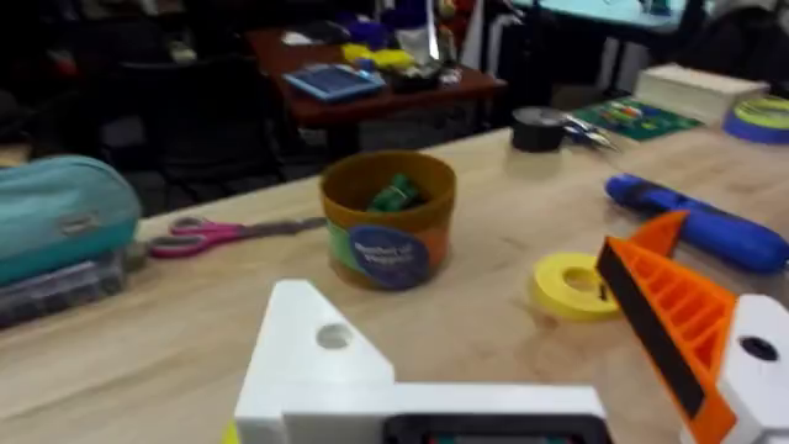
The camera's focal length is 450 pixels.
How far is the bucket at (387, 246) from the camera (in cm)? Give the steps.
Physical span ≈ 11.3 cm
Edges: (328, 220), (449, 220)
Span in pixels = 449 - 328 = 121 px
Depth = focal length * physical span / span in pixels = 450 * 11.3 / 121 = 42.0 cm
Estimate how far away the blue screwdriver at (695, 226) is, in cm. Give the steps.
Physical span ≈ 4.3 cm
Edges: (689, 242), (704, 204)
Span in pixels = sqrt((704 - 689)^2 + (242 - 204)^2) = 41 px
Depth = focal length * physical span / span in pixels = 450 * 4.3 / 41 = 47.2 cm
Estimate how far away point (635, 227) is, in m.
0.532
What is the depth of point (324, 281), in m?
0.467
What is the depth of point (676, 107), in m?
0.869
